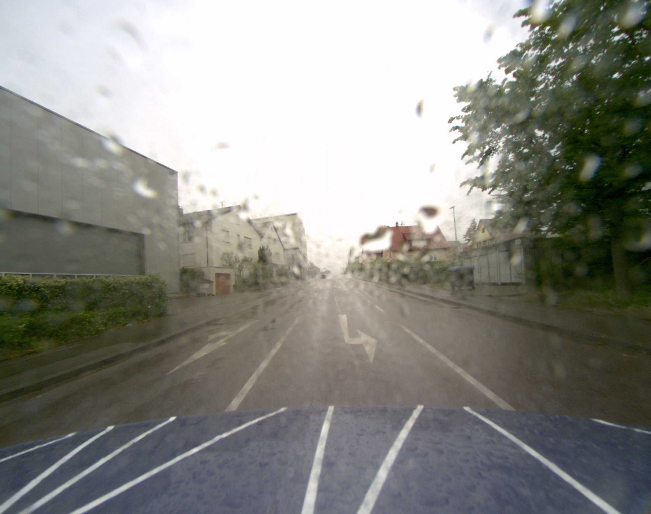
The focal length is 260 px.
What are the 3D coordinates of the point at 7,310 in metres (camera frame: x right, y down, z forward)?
(-7.53, 1.28, 6.39)

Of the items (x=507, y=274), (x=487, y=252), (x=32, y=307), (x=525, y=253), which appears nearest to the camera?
(x=32, y=307)

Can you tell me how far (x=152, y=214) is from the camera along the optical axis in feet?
68.7

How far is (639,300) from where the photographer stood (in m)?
6.85

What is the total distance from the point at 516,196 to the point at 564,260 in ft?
21.4

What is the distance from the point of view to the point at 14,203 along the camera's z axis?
540 inches

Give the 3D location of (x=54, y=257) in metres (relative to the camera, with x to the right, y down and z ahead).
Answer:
(-15.18, 0.09, 15.23)

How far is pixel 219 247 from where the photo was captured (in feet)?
99.4

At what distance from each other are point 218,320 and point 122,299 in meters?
3.02

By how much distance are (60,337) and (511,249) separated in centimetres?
1712

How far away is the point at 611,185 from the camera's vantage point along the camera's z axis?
19.7 ft

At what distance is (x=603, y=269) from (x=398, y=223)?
138ft

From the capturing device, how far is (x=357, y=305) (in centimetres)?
1254

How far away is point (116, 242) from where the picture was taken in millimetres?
18568

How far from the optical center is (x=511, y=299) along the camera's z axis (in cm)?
1055

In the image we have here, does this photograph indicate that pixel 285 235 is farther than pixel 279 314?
Yes

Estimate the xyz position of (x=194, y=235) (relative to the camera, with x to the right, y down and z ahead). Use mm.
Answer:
(-14986, -2389, 30896)

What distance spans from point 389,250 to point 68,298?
46.9 m

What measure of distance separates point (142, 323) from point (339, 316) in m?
6.81

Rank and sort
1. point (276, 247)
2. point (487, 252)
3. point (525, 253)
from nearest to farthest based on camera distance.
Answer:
point (525, 253) → point (487, 252) → point (276, 247)

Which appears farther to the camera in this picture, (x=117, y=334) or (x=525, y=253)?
(x=525, y=253)

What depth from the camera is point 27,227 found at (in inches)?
566

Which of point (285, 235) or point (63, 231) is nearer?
point (63, 231)
